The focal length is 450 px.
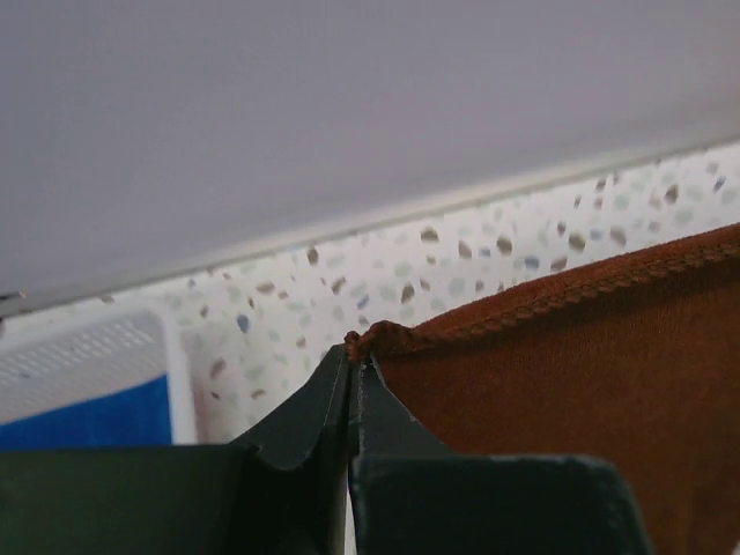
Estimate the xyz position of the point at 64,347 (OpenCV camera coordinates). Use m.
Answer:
(-0.284, 0.060, 0.404)

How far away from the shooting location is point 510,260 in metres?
0.457

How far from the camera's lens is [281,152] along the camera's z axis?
422 millimetres

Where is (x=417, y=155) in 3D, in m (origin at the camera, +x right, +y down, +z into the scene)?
(0.041, -0.129, 0.461)

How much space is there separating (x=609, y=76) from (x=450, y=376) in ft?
1.248

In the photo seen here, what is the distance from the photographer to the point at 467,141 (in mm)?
456

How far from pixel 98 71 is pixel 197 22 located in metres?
0.083

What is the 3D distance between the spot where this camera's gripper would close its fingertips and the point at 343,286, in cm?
33.0

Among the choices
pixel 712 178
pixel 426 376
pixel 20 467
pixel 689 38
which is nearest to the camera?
pixel 20 467

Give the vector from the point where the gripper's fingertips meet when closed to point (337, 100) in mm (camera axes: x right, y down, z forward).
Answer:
(-26, -177, 231)

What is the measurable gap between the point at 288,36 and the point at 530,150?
0.285 metres

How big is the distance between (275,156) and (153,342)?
0.683ft

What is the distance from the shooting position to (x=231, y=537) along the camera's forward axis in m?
0.034

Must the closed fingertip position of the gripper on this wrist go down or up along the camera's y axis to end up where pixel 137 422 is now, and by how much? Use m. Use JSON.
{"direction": "down", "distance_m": 0.106}

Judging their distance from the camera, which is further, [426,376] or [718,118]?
[718,118]

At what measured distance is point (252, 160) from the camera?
0.426 metres

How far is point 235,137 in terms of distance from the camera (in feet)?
1.299

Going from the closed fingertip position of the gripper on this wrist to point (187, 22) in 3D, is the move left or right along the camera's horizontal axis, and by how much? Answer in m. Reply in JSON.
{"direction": "left", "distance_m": 0.118}

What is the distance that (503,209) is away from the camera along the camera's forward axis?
480 mm

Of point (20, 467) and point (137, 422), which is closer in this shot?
point (20, 467)

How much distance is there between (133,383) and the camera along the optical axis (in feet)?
1.435

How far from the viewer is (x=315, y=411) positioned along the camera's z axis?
9.1 centimetres

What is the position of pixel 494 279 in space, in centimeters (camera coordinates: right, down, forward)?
(11.7, -0.2, 45.2)

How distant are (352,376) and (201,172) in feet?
1.237

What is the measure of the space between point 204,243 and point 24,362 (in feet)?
0.685

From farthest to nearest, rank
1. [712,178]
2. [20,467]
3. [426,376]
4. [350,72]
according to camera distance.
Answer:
[712,178]
[350,72]
[426,376]
[20,467]

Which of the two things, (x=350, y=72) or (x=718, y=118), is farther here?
(x=718, y=118)
